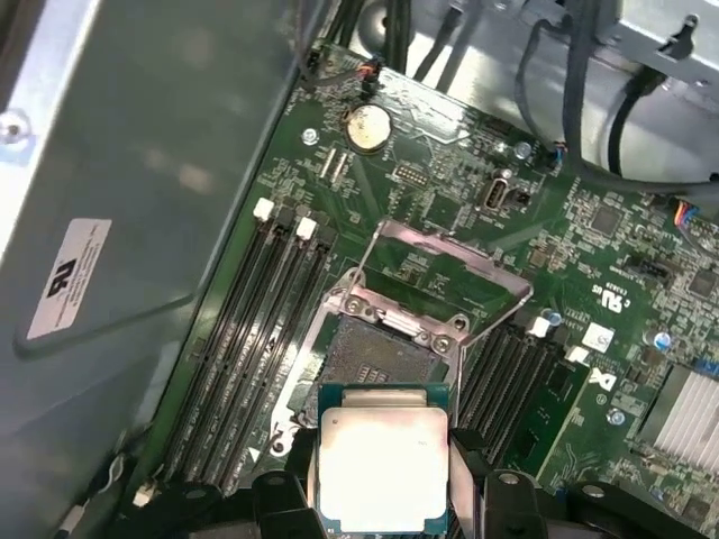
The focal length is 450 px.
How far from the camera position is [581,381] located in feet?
0.623

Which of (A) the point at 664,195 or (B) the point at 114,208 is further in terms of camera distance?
(A) the point at 664,195

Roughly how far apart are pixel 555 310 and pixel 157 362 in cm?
19.0

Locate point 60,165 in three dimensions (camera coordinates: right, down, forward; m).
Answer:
(-0.052, -0.019, 0.077)

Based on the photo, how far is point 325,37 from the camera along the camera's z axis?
0.718 ft

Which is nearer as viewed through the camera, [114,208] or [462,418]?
[114,208]

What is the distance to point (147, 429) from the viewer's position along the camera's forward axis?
223mm

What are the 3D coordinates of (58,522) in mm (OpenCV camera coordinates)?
(-119, 98, 175)

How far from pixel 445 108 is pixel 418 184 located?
0.038 meters

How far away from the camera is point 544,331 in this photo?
0.660 ft

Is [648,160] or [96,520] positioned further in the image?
[648,160]

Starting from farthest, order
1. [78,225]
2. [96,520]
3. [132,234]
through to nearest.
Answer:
[96,520] > [132,234] > [78,225]

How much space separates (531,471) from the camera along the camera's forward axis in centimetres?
19.6

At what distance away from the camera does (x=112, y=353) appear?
14.9cm

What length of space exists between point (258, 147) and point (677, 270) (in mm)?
211

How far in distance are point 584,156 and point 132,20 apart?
21.3cm

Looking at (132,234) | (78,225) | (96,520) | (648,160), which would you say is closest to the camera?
(78,225)

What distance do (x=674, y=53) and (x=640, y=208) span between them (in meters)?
0.098

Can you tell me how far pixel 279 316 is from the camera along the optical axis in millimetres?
216

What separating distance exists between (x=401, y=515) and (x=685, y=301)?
0.177 m

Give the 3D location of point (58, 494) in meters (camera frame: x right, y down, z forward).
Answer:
(-0.110, 0.080, 0.162)

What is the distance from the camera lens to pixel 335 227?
21.5 centimetres

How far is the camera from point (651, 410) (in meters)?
0.225
